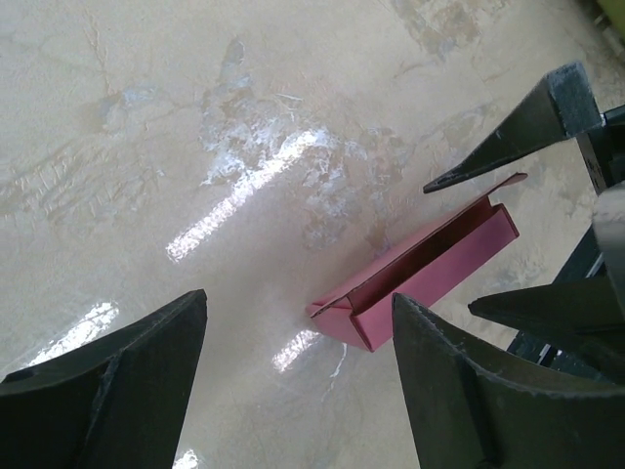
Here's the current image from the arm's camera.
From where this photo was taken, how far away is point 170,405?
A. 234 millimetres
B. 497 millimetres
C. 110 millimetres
C
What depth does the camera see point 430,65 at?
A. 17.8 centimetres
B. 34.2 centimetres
B
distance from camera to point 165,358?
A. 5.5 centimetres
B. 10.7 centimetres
B
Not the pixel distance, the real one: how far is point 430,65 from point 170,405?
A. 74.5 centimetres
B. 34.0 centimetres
B
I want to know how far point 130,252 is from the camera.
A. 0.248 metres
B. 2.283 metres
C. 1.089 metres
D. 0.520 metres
A
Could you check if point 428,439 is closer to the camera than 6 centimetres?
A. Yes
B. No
B
